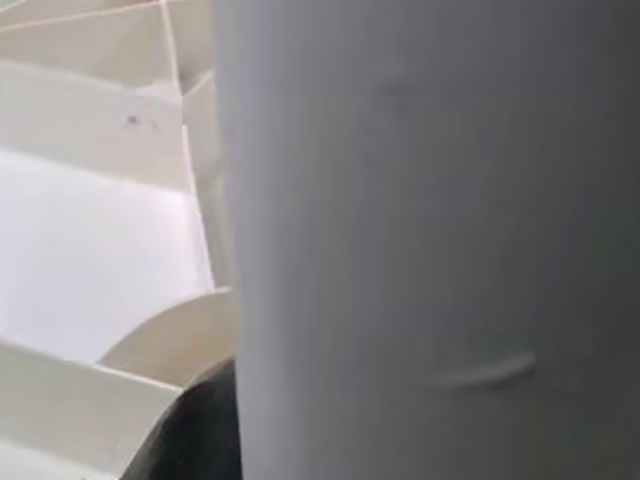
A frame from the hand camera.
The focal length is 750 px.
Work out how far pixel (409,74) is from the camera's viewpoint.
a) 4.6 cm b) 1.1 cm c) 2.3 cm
a
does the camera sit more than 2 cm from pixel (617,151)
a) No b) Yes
b
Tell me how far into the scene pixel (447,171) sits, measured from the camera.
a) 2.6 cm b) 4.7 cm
b
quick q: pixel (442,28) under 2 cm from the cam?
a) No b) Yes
a
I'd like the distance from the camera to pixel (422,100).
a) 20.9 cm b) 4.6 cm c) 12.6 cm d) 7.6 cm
b
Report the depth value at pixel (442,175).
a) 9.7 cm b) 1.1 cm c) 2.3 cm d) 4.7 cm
d
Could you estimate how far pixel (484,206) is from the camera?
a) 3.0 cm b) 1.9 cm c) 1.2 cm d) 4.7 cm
d
